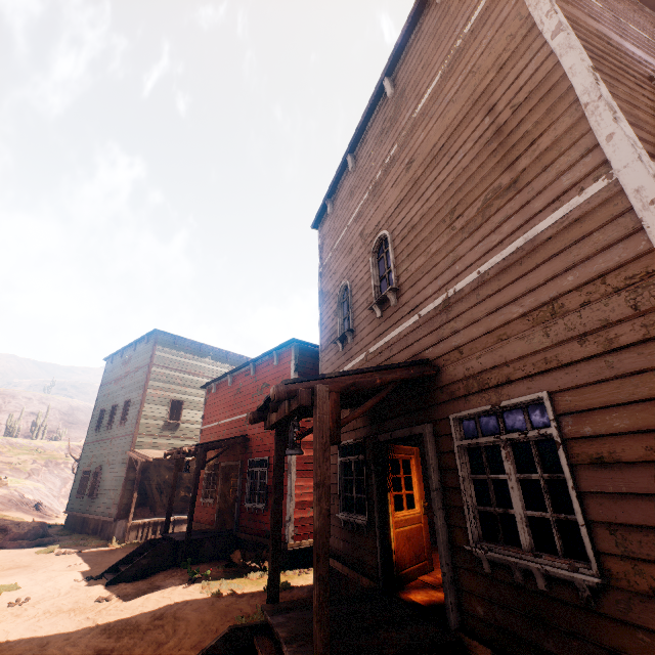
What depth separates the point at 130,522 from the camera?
15.0 m

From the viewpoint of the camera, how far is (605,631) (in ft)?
8.25

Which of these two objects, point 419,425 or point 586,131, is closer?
point 586,131

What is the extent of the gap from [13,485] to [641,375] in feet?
142

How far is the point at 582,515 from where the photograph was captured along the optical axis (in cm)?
273

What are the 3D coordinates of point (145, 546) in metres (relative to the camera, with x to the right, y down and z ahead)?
(-5.96, 7.17, 10.74)

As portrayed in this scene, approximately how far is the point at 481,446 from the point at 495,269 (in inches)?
84.2

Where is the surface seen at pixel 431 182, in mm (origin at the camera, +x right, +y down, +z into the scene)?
(1758, -2451, 5543)

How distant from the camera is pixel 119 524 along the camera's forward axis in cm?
1577

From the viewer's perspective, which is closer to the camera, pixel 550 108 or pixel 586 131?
pixel 586 131

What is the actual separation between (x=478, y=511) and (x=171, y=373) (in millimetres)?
20070

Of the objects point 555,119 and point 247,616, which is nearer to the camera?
point 555,119

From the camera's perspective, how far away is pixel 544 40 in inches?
148

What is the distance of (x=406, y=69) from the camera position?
22.9 ft

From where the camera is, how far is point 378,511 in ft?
18.3

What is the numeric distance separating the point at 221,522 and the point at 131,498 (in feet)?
24.6

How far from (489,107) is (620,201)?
2.54m

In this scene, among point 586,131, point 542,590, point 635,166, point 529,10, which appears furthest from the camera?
point 529,10

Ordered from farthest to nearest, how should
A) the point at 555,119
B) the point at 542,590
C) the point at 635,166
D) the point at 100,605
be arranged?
the point at 100,605 > the point at 555,119 > the point at 542,590 > the point at 635,166

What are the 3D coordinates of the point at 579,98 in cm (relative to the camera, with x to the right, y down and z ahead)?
(250, -227, 325)

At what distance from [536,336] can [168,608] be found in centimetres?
862

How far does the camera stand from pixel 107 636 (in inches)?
237

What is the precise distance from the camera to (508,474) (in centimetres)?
351
